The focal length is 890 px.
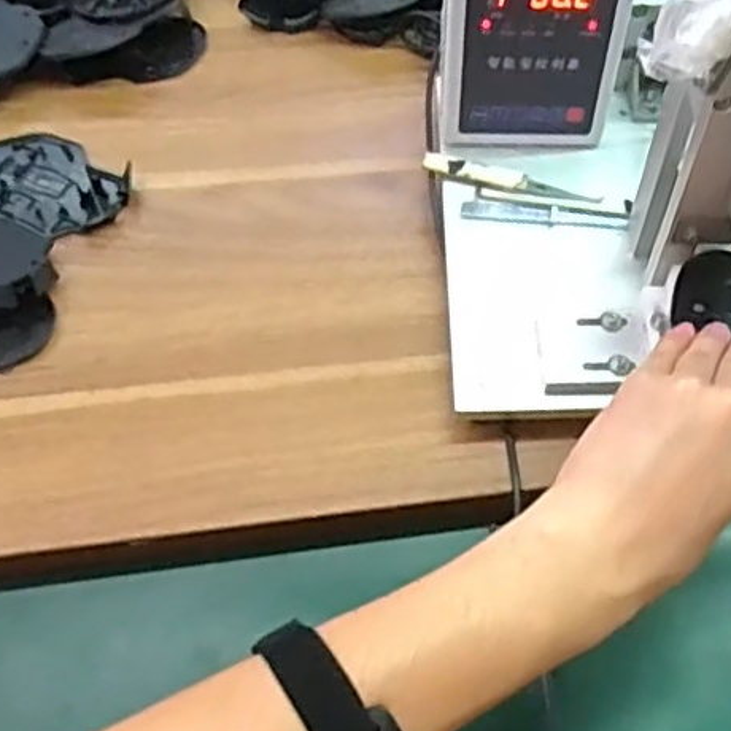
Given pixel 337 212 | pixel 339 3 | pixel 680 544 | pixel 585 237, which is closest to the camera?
pixel 680 544

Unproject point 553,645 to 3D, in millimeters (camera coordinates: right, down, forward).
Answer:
(72, 106, 339)

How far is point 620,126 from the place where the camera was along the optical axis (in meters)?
0.60

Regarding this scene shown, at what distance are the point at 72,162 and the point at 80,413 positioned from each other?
20.1 cm

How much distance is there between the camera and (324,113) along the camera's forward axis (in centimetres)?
65.3

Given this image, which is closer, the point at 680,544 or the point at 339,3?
the point at 680,544

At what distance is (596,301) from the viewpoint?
506mm

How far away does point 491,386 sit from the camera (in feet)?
1.58

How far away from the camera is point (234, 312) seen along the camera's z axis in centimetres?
55.9

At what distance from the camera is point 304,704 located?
0.32 meters

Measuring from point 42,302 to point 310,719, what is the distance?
326 millimetres

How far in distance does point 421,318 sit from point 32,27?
0.37 m

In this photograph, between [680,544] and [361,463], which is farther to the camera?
[361,463]

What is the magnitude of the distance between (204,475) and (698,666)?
275 millimetres

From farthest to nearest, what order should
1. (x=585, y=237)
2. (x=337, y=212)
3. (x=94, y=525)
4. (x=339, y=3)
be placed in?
(x=339, y=3), (x=337, y=212), (x=585, y=237), (x=94, y=525)

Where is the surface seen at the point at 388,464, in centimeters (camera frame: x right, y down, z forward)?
(1.3, 5.4, 49.3)

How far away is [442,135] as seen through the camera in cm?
58.9

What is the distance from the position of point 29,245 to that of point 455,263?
26.2 centimetres

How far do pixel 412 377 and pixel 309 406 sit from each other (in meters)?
0.06

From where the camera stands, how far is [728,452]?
0.35 meters

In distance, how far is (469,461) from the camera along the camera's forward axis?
0.49m

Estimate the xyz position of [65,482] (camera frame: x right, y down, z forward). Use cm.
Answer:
(-15.6, 6.0, 49.3)
